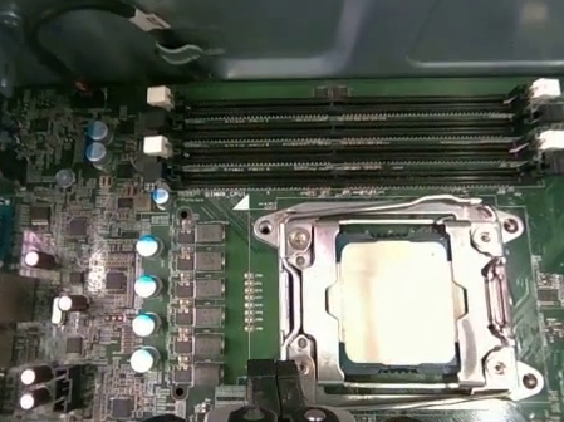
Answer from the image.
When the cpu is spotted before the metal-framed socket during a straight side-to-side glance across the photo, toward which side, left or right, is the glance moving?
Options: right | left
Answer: left
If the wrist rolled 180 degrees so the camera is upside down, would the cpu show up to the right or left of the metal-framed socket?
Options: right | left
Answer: left
